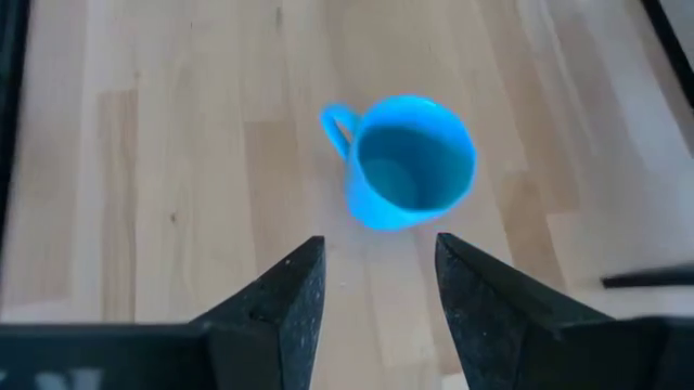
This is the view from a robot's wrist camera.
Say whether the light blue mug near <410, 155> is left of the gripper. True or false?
False

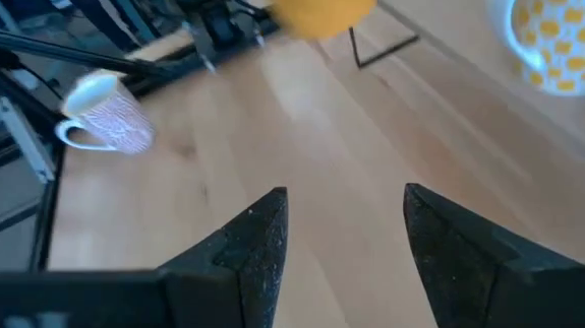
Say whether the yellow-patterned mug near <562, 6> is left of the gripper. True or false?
False

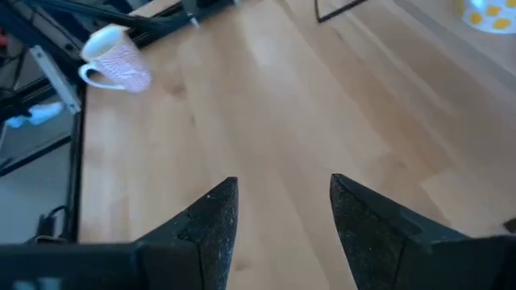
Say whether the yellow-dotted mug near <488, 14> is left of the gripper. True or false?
False

